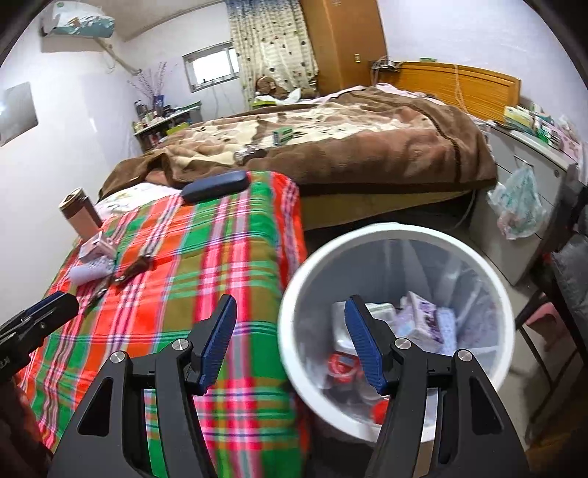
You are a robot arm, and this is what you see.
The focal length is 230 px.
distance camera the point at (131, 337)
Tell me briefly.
I'd estimate 0.205 m.

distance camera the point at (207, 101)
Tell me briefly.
I'd estimate 2.214 m.

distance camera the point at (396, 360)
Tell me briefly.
I'd estimate 0.068 m.

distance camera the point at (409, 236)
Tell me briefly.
I'd estimate 0.256 m.

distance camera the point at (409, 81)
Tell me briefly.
I'd estimate 1.243 m.

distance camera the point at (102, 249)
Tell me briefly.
I'd estimate 0.292 m.

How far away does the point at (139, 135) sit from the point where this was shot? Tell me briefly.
The camera is 1.935 m from the point at (139, 135).

